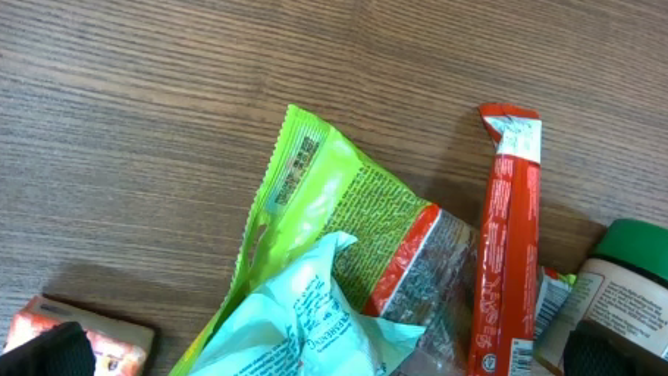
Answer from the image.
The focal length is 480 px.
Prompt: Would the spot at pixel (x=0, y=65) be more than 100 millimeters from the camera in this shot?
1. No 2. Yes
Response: 2

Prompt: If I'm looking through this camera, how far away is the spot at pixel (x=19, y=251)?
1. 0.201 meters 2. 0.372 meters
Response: 1

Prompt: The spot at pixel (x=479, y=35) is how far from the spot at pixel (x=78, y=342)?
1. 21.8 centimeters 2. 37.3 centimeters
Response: 1

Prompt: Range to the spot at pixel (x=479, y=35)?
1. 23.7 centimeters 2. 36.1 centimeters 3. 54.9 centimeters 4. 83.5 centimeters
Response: 1

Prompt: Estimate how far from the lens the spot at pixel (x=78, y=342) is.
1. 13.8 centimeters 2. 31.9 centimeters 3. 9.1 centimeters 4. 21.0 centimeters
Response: 3

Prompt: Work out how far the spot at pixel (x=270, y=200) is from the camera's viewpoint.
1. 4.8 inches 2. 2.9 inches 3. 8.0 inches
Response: 3

